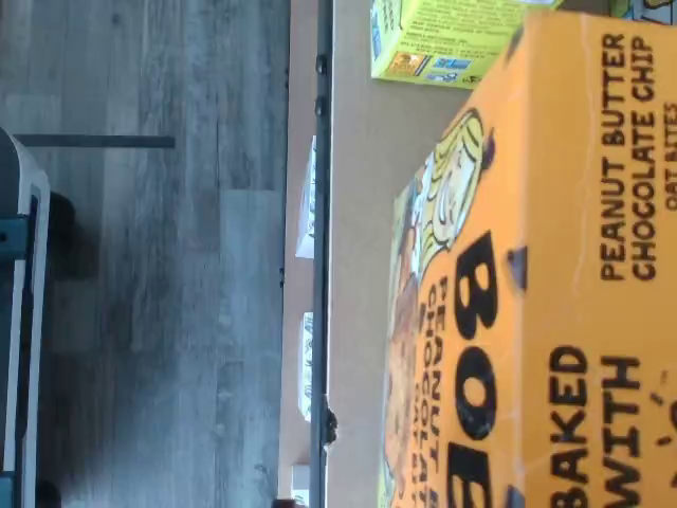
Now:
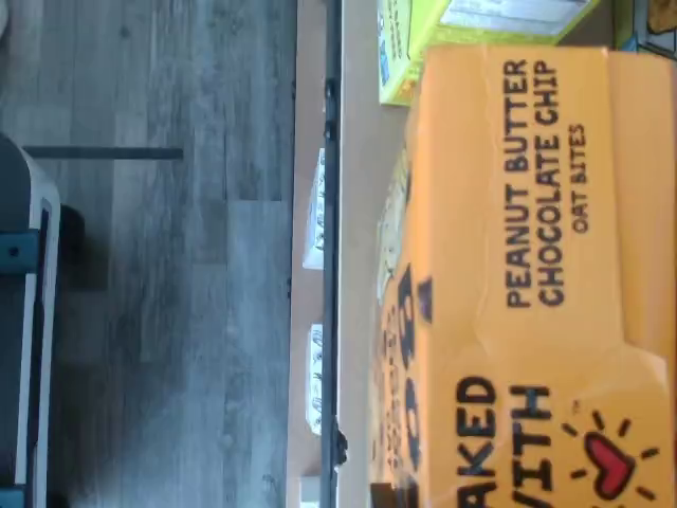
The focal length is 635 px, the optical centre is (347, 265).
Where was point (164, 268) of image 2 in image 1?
[156, 257]
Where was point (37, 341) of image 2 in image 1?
[26, 328]
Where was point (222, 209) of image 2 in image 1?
[214, 197]
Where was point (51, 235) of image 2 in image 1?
[40, 221]
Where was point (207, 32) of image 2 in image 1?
[200, 19]
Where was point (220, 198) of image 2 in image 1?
[212, 187]
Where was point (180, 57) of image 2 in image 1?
[172, 44]
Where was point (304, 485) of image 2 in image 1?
[296, 472]
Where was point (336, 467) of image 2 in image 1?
[326, 446]
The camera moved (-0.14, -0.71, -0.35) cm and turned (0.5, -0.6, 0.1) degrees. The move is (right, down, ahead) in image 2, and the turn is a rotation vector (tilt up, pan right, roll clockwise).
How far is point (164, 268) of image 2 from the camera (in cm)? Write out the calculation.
Match in image 1: (156, 257)
Lens distortion: small
Without the rotation = (156, 257) rotated by (-0.5, 0.6, -0.1) degrees = (163, 263)
Parallax in y = 263 - 268 = -5 px, too small to triangulate
Depth by eye ≈ 96.6 cm
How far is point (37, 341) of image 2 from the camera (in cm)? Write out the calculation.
Match in image 1: (26, 328)
Lens distortion: small
Without the rotation = (26, 328) rotated by (-0.5, 0.6, -0.1) degrees = (34, 334)
Parallax in y = 334 - 341 = -7 px, too small to triangulate
Depth by eye ≈ 65.9 cm
